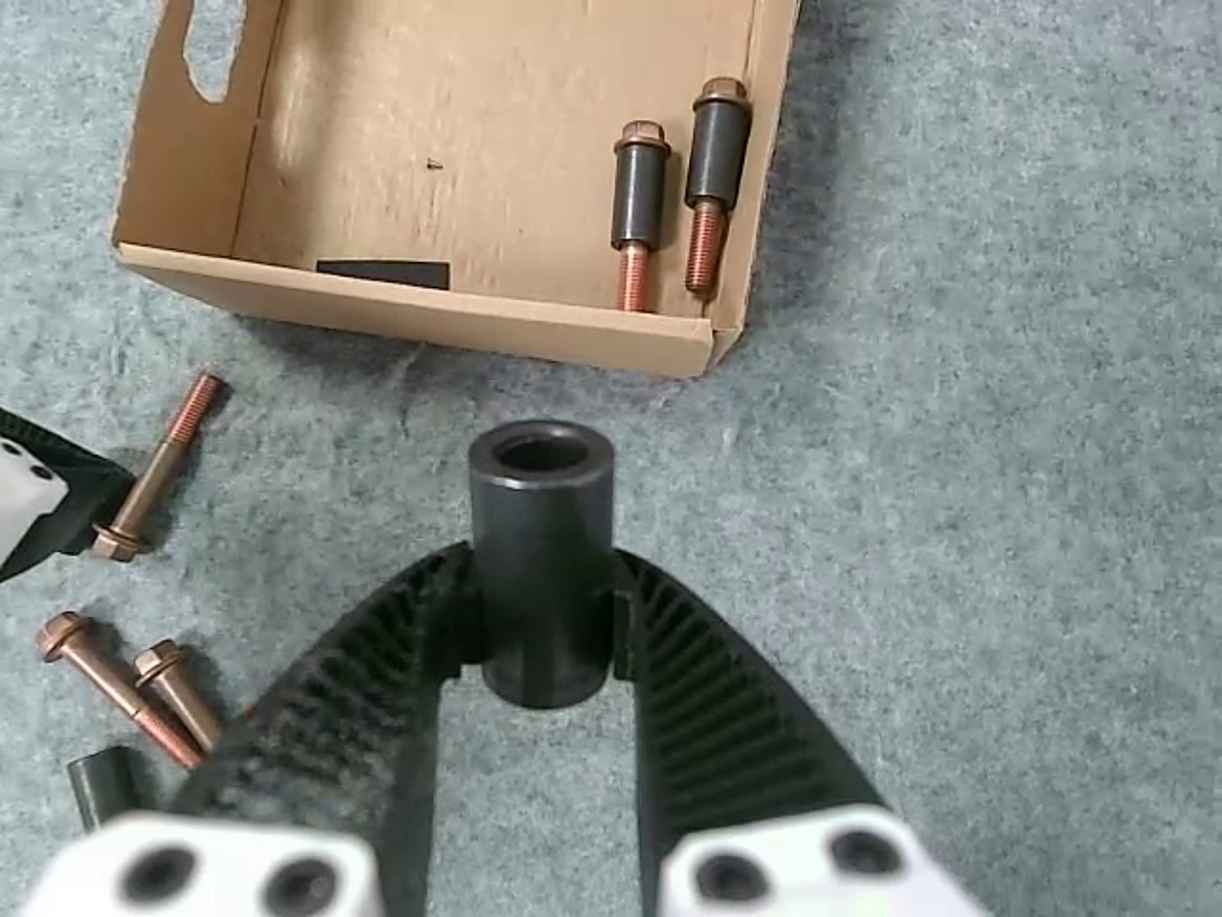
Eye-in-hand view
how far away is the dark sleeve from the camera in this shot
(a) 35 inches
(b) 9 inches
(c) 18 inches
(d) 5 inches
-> (d)
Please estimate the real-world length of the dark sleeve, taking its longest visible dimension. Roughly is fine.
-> 2 inches
